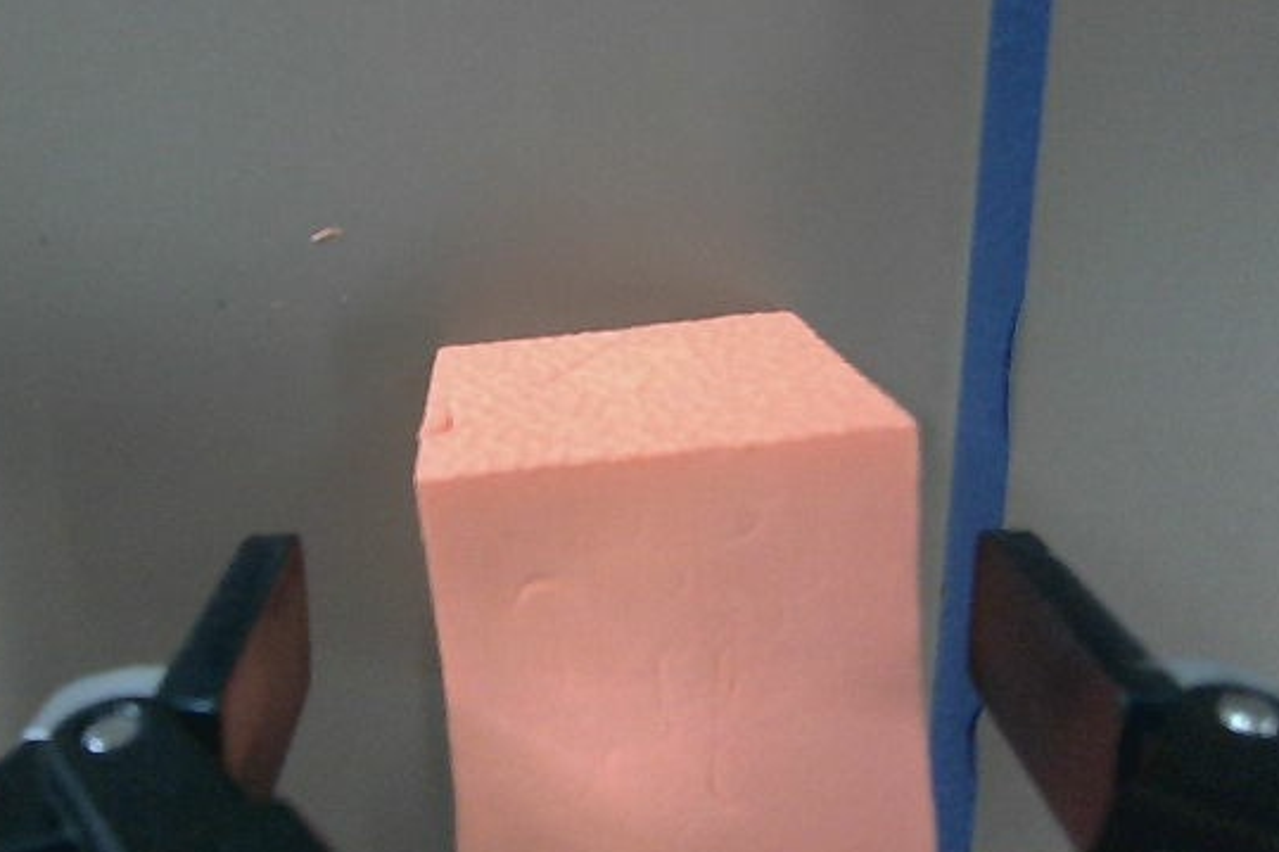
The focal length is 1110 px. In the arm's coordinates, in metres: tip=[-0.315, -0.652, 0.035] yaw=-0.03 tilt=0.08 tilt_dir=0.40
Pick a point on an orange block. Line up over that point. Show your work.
Orange block: at (670, 511)
Going straight down, the gripper lands at: (635, 565)
Offset right in the picture ≈ 0.000 m
Offset up in the picture ≈ 0.019 m
Picture right, in the arm's axes = (cos(yaw), sin(yaw)) = (cos(-0.03), sin(-0.03)) = (1.000, -0.030)
Picture up, in the arm's axes = (-sin(yaw), cos(yaw)) = (0.030, 1.000)
Move = offset right × picture right + offset up × picture up = 0.000 × (1.000, -0.030) + 0.019 × (0.030, 1.000) = (0.001, 0.019) m
Goal = tip + move = (-0.315, -0.652) + (0.001, 0.019) = (-0.314, -0.633) m
Length of the move = √(0.001² + 0.019²) = 0.019 m
Lined up before moving (within 0.02 m)? 0.019 < 0.02, so yes
